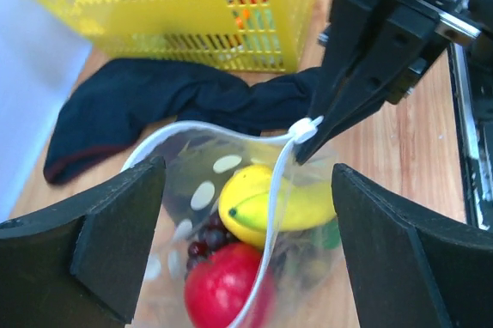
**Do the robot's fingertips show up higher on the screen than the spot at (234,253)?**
yes

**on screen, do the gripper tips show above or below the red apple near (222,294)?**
above

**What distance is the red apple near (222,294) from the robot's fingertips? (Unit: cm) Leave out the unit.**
16.6

